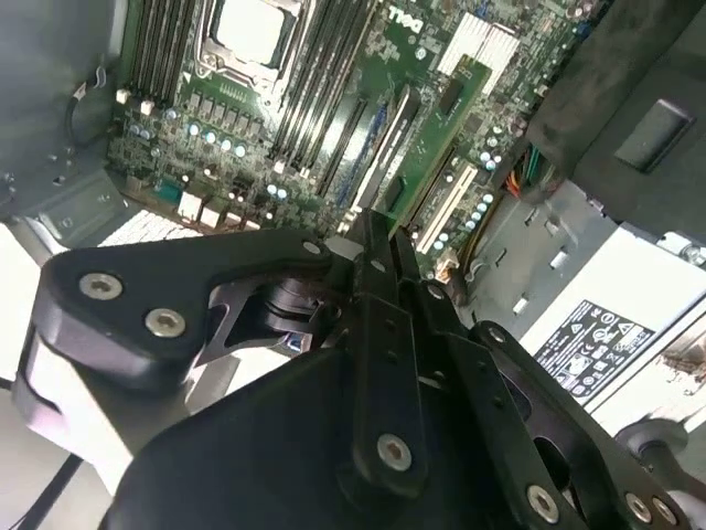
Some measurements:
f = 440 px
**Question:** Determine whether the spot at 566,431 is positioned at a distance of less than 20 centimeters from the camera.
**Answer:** Yes

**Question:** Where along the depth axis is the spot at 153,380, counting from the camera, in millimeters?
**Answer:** 68 millimeters

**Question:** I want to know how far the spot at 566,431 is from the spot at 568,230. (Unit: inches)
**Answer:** 7.7 inches

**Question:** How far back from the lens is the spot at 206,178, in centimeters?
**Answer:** 38.6 centimeters

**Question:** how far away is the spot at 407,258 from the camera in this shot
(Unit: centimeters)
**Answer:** 14.1 centimeters

